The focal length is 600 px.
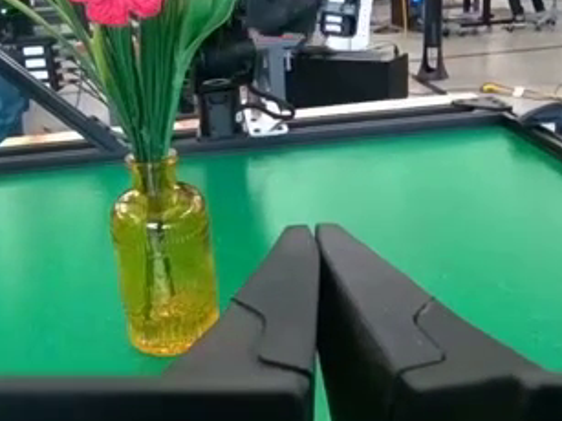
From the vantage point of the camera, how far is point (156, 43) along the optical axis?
1.049 feet

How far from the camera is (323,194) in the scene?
24.04 inches

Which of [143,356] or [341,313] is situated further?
[143,356]

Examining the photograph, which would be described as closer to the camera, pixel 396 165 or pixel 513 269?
pixel 513 269

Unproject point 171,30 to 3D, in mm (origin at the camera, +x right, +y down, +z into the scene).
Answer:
(-61, -99, 317)

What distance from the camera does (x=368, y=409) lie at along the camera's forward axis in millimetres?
75

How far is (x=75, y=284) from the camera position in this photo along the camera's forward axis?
0.478 meters

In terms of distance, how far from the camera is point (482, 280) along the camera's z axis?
44.7cm

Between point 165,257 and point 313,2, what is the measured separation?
282 millimetres

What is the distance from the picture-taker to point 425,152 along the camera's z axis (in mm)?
703

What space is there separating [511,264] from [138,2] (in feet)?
1.168

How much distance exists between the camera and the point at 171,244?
1.192ft

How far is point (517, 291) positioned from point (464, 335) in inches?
15.48

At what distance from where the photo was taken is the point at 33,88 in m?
0.713

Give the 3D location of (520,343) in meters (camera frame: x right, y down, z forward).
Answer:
(0.147, 0.081, 0.382)

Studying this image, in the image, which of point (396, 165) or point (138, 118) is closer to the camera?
point (138, 118)

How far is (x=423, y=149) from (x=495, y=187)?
0.132 m
